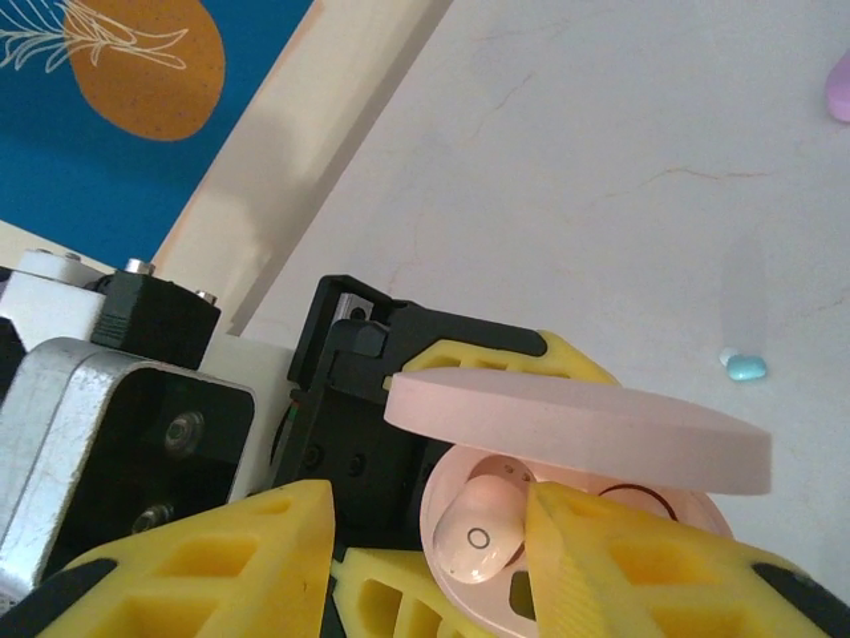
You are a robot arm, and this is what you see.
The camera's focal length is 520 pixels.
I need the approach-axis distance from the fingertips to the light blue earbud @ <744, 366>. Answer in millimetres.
213 millimetres from the fingertips.
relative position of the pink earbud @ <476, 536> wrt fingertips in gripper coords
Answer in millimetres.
8 millimetres right, 6 millimetres down and 2 millimetres back to get there.
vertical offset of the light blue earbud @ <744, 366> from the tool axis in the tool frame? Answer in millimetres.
The up/down move of the end effector in its own frame that lines it up with the light blue earbud @ <744, 366> is 102 millimetres down.
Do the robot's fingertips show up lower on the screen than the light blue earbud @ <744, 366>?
Yes.
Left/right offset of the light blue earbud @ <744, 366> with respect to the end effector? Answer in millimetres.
Best guess: 201 millimetres right.
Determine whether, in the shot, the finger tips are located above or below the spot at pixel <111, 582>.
In the shot, the finger tips are above the spot at pixel <111, 582>.
